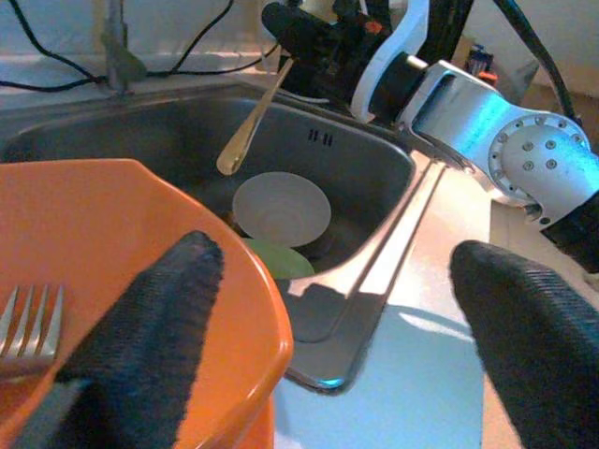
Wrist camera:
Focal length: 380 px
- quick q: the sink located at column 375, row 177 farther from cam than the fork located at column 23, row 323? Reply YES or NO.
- YES.
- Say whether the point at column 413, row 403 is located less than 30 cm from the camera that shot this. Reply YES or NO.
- YES.
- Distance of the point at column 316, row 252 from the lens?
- 23.2 in.
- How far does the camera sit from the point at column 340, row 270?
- 10.7 in.
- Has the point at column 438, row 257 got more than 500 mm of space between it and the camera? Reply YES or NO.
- NO.
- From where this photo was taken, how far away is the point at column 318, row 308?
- 9.2 in.
